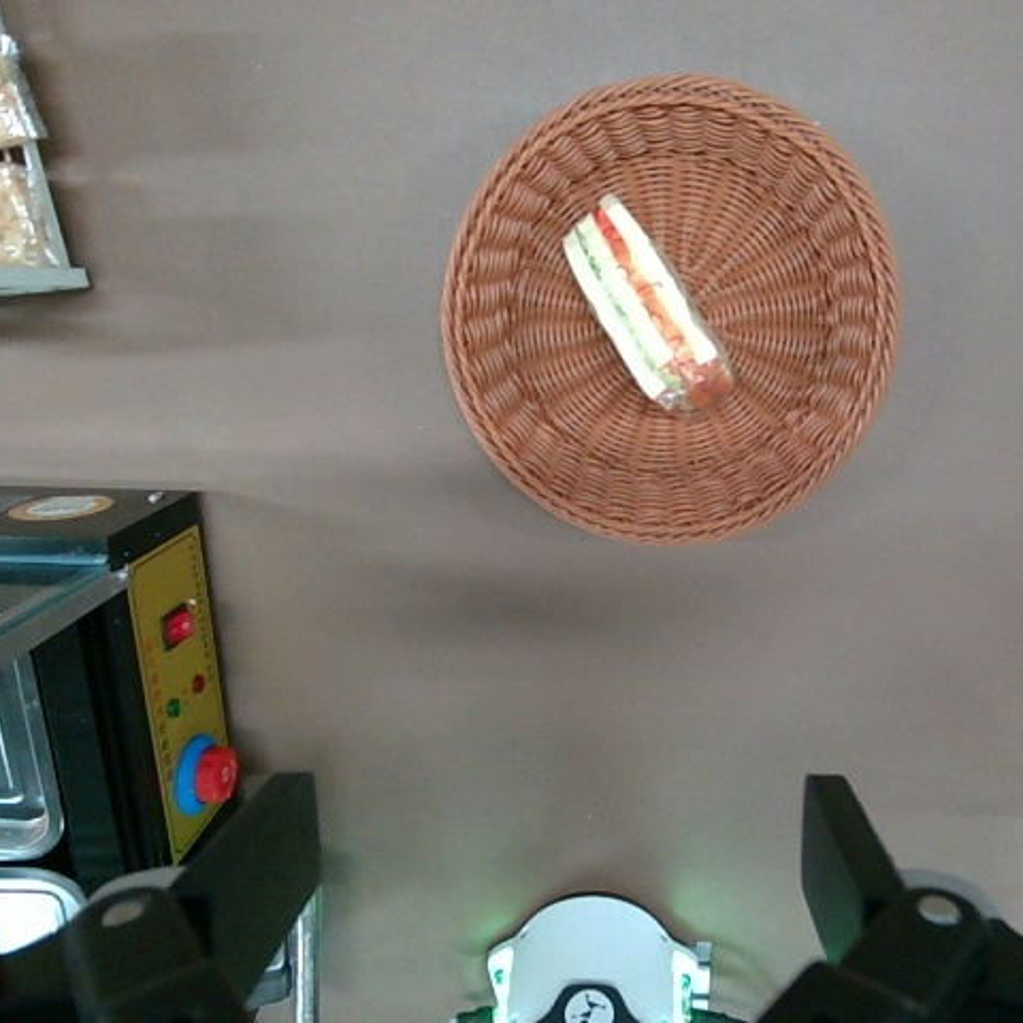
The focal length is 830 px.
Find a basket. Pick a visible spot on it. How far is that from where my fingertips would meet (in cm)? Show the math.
Where the fingertips would meet: at (566, 787), depth: about 16.3 cm
Basket: at (766, 222), depth: about 54.9 cm
Forward = object depth - fingertip depth = 54.9 - 16.3 = 38.6 cm
Right of the fingertips: about 10.4 cm
Down from the fingertips: about -25.2 cm
Total distance = sqrt(forward^2 + right^2 + down^2) = sqrt(38.6^2 + 10.4^2 + (-25.2)^2) = 47.3 cm
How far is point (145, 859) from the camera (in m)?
0.570
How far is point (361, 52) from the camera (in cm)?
53.5
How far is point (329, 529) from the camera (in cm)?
62.9
